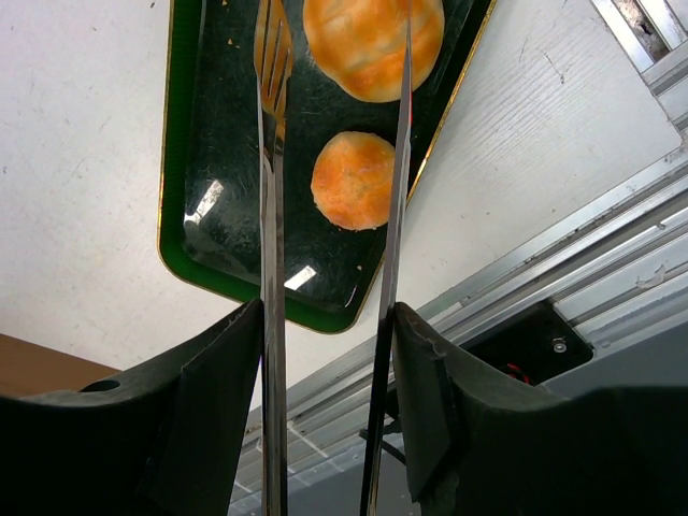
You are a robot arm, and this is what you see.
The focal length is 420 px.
Check if the spot at pixel (239, 375) is closer to camera than the spot at pixel (218, 113). (Y/N)
Y.

Pick the farther one: the spot at pixel (509, 243) or the spot at pixel (659, 74). Use a full sentence.
When the spot at pixel (509, 243) and the spot at pixel (659, 74) are compared by camera distance, the farther is the spot at pixel (509, 243).

Range to the spot at pixel (421, 263)? Use a full sentence.
From the lens, the spot at pixel (421, 263) is about 342 mm away.

Relative to the camera, is the spot at pixel (468, 284) nearer than the spot at pixel (343, 181)? (Y/N)
N.

